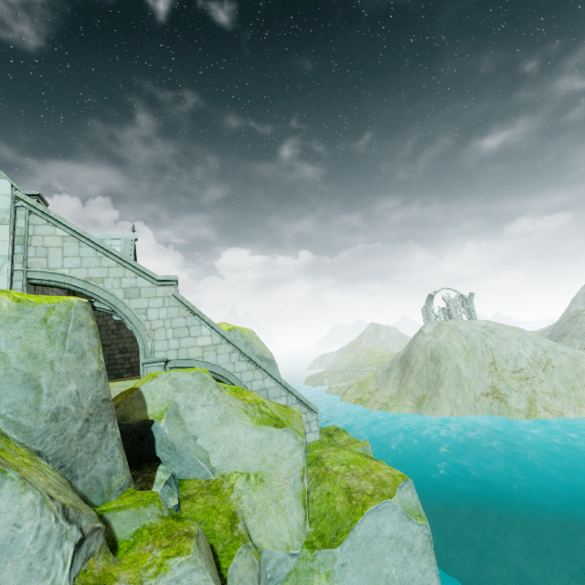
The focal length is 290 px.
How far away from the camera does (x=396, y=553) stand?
6625 millimetres

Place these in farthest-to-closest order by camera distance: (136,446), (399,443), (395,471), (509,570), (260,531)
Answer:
(399,443)
(509,570)
(395,471)
(136,446)
(260,531)

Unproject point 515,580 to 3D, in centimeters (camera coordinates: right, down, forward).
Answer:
(1264, 1631, 1655)

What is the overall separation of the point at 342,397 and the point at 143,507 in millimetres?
38646

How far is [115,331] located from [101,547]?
55.2 ft

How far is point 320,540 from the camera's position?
6535 mm

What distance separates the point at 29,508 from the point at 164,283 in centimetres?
829

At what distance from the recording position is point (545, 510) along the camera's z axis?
18.5m

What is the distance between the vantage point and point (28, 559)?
9.52ft

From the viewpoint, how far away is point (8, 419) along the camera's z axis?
3834mm

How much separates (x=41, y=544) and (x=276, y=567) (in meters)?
5.02

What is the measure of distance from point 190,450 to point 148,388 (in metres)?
2.01

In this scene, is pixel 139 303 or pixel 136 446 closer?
pixel 136 446

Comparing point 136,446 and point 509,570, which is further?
point 509,570

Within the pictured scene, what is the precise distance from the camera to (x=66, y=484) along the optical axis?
3.80m

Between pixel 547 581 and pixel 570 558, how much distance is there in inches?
89.9

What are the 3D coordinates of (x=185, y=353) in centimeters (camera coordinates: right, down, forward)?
(-384, 217, 1045)

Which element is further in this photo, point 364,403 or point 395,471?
point 364,403

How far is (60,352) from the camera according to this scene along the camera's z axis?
4562 mm

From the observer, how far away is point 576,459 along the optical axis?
20.2m

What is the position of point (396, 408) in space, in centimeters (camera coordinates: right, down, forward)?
(1101, 1227, 3105)

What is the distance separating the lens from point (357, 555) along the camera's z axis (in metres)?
6.28

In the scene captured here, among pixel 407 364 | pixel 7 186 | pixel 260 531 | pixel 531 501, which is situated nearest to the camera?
pixel 260 531
